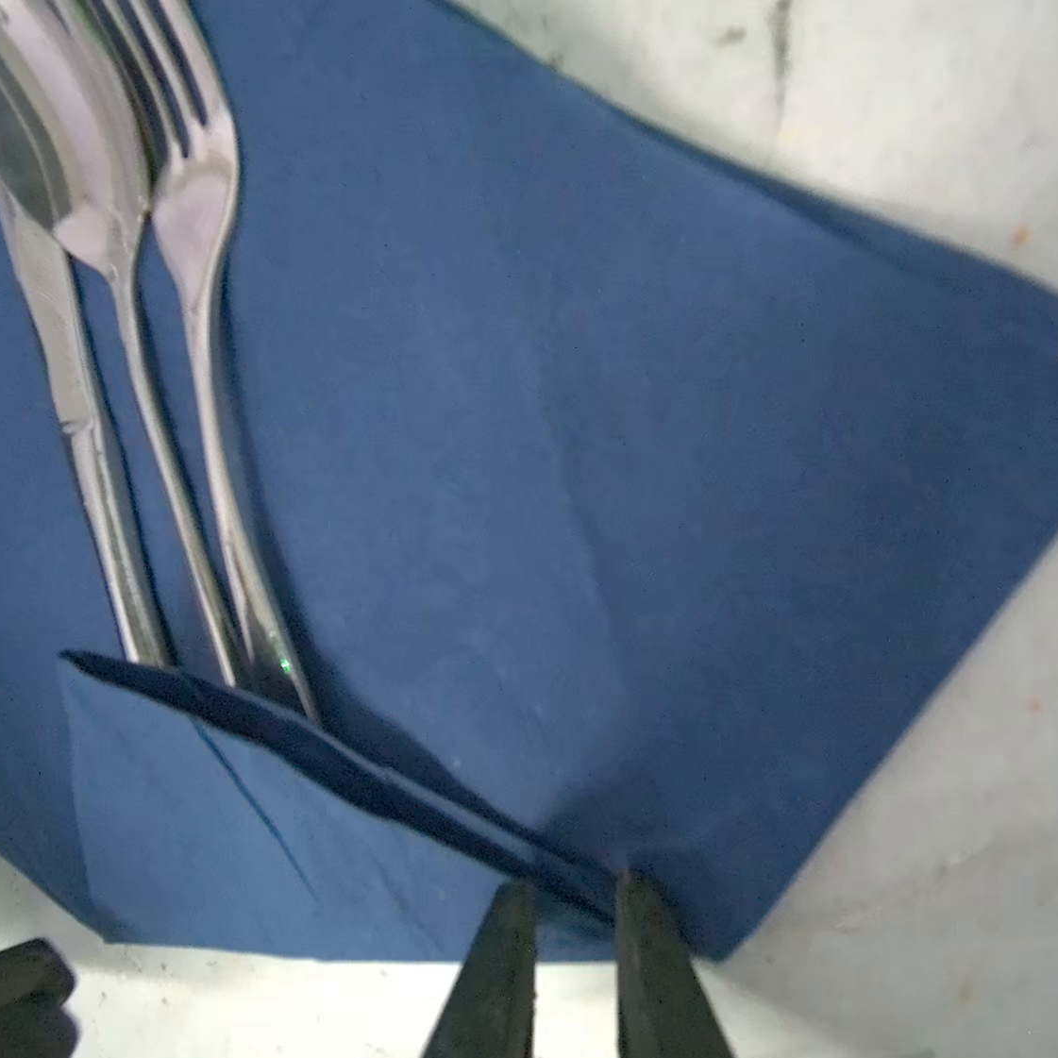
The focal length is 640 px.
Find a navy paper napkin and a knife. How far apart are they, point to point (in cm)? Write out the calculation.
Navy paper napkin: at (671, 445), depth ~ 8.0 cm
Knife: at (42, 265), depth ~ 12.3 cm
Gap across the image ~ 12.1 cm
Depth gap = 12.3 - 8.0 = 4.3 cm
Total distance = sqrt(gap across the image**2 + depth gap**2) = sqrt(12.1**2 + 4.3**2) = 12.8 cm
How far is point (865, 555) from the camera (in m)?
0.07
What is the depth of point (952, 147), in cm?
6.6
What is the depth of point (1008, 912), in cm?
7.6
